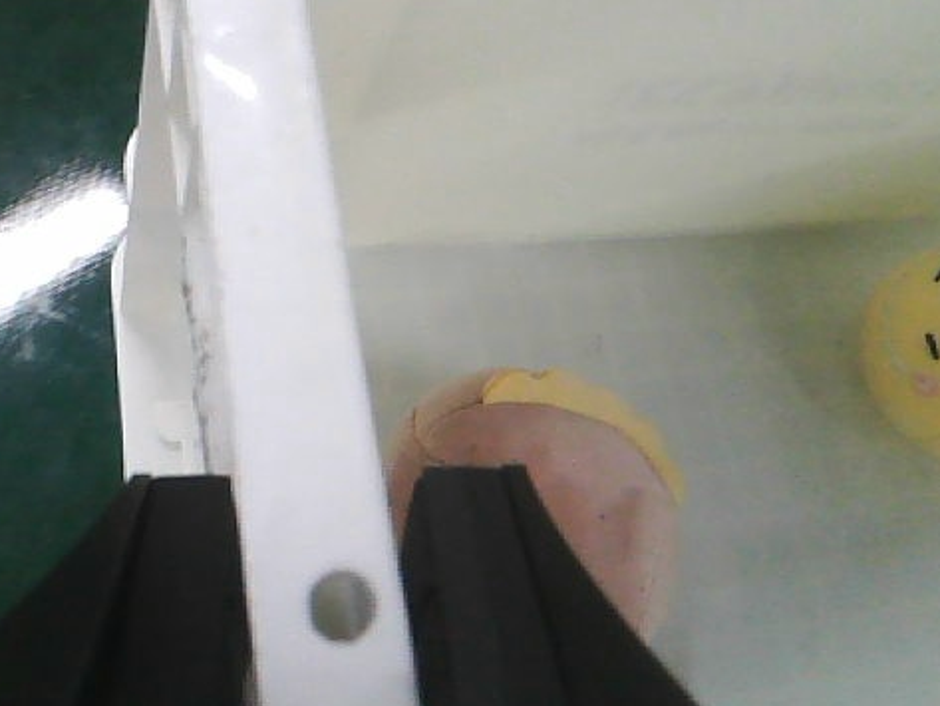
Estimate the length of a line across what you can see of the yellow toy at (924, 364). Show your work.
True size ≈ 7.1 cm
Endpoints: (924, 255), (924, 446)
Apparent size = 446 − 255 = 191 px
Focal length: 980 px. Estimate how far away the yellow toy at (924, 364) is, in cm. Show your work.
Distance from the camera = focal length × true size ÷ apparent size = 980 × 7.1 ÷ 191 = 36.4 cm
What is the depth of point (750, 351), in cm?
38.2
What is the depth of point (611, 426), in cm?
27.2
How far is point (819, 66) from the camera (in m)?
0.29
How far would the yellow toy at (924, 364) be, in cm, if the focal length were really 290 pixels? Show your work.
Distance from the camera = focal length × true size ÷ apparent size = 290 × 7.1 ÷ 191 = 10.8 cm
